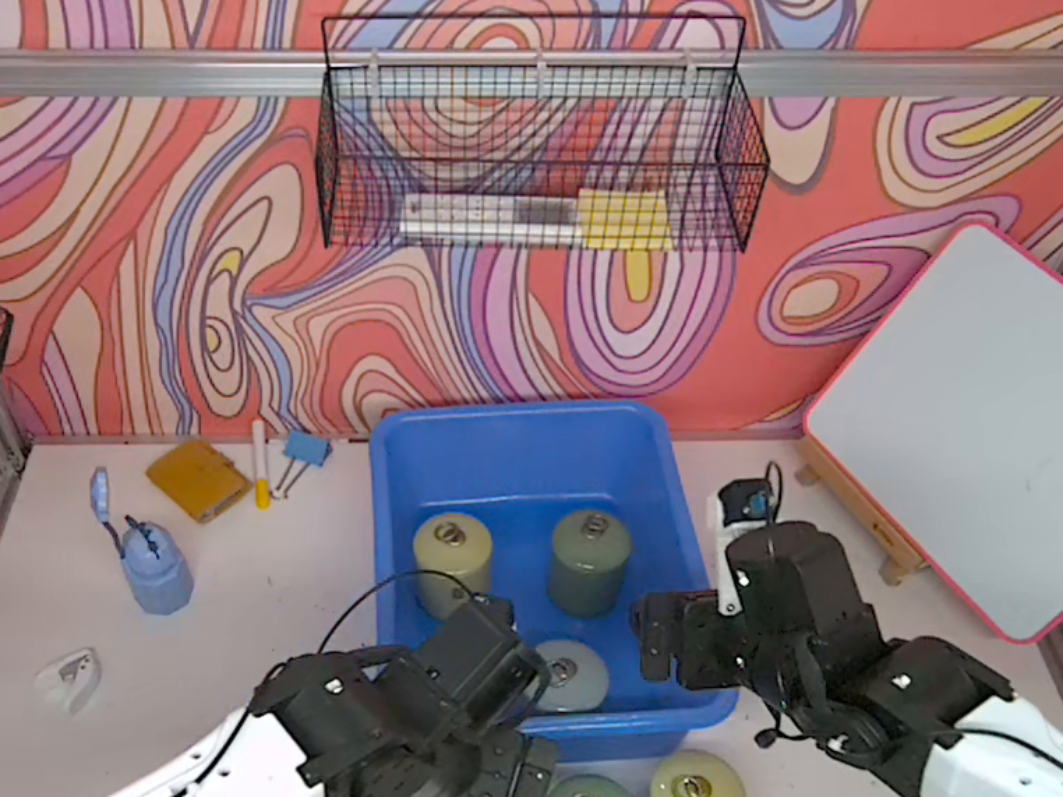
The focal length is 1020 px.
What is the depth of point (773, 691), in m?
0.641
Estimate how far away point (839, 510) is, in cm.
115.4
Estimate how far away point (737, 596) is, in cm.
62.3
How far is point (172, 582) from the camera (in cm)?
103.8
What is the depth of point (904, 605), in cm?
108.4
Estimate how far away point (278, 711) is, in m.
0.517
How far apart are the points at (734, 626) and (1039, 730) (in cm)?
21.3
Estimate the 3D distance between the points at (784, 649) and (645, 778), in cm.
28.0
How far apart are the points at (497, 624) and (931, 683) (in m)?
0.239
